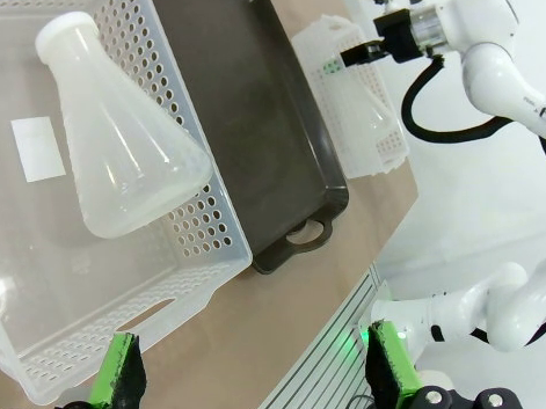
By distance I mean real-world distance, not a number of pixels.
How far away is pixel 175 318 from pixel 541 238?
1.663 meters

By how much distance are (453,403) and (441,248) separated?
1730 mm

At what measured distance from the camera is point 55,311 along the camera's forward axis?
26.8 cm

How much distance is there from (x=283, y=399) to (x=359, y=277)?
0.245m

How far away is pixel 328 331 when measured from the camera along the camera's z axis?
2.716 ft

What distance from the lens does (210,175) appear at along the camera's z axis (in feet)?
1.041

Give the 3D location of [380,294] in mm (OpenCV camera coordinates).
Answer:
(289, 237, 1075)

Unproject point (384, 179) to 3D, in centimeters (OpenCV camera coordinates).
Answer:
(24.4, -5.6, 89.7)

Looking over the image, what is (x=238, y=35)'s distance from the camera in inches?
21.97

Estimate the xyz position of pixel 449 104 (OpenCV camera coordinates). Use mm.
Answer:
(676, -381, 1482)

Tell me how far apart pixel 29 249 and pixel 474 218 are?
165.2cm

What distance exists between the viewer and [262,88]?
22.54 inches

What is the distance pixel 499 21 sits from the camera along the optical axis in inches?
20.76

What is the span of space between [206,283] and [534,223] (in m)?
1.597

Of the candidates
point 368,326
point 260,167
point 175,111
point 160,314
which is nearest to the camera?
point 160,314

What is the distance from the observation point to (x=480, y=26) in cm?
54.5

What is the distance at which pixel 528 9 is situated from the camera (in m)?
1.203

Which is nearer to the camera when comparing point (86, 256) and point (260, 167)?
point (86, 256)

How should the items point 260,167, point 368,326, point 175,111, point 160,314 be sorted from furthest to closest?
point 368,326, point 260,167, point 175,111, point 160,314

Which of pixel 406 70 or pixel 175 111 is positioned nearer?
pixel 175 111

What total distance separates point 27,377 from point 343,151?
2.015 feet

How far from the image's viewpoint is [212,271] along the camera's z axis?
331 mm

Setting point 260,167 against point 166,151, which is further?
point 260,167
